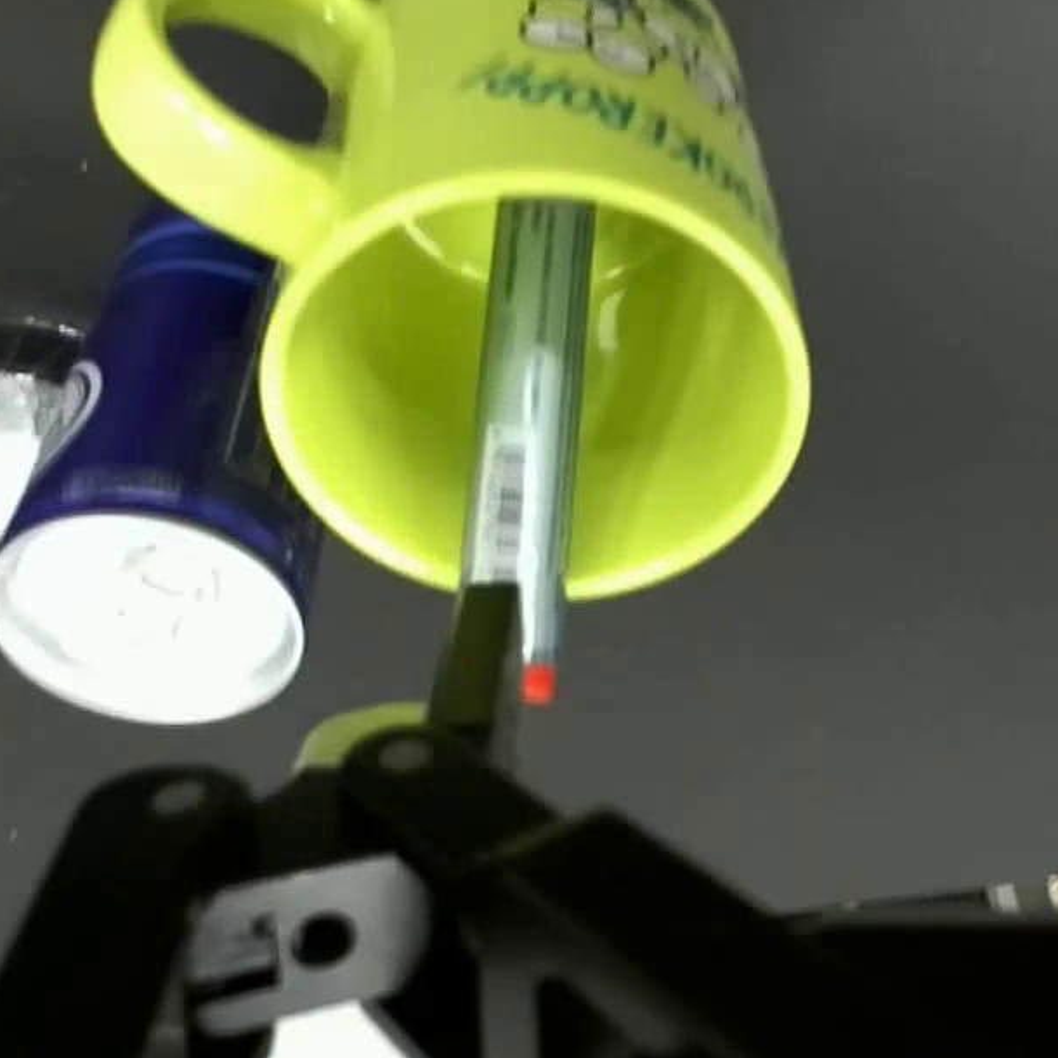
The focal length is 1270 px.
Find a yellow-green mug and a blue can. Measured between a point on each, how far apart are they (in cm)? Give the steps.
Yellow-green mug: pixel (531, 75), depth ≈ 19.0 cm
Blue can: pixel (146, 595), depth ≈ 21.6 cm
Offset across the image ≈ 10.5 cm
Depth offset = 21.6 − 19.0 = 2.6 cm
Distance = √(offset across the image² + depth offset²) = √(10.5² + 2.6²) = 10.8 cm
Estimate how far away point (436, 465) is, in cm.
23.9
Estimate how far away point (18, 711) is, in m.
0.41
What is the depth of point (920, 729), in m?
0.44
